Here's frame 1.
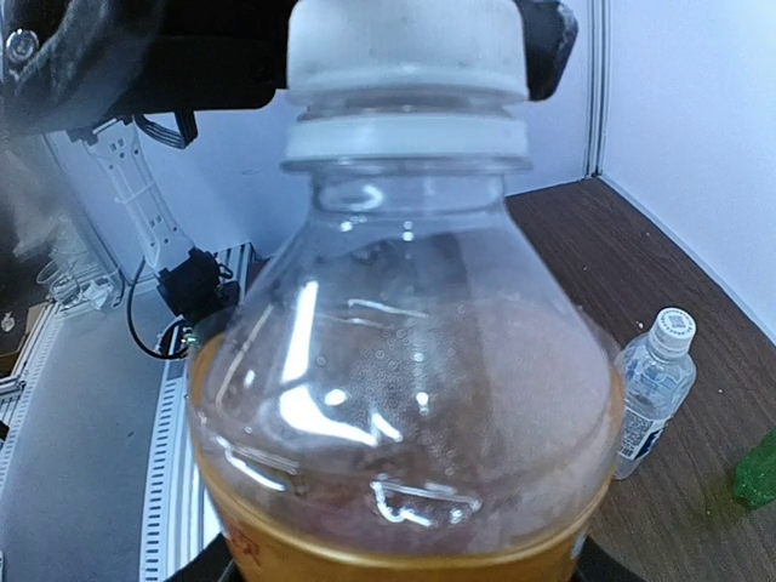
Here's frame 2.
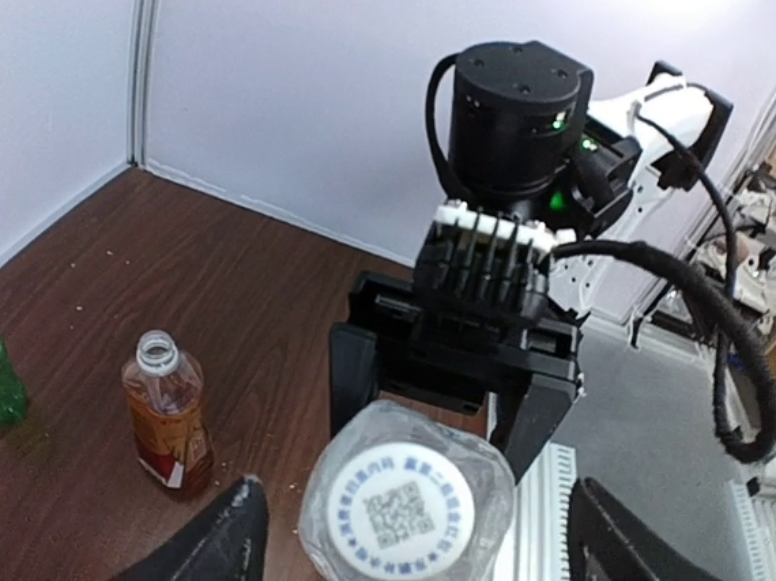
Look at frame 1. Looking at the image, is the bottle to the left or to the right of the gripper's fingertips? right
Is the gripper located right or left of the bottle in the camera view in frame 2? right
